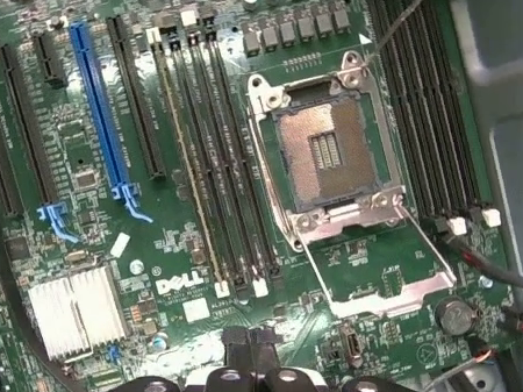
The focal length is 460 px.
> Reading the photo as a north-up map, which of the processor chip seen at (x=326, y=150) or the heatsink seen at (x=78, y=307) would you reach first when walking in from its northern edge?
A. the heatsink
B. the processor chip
B
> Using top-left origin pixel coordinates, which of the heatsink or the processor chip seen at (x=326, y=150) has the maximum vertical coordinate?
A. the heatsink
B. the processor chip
A
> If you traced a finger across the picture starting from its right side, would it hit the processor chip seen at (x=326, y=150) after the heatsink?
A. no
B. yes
A
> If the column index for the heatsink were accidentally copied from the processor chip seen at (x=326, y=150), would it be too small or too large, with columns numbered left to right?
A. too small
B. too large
B
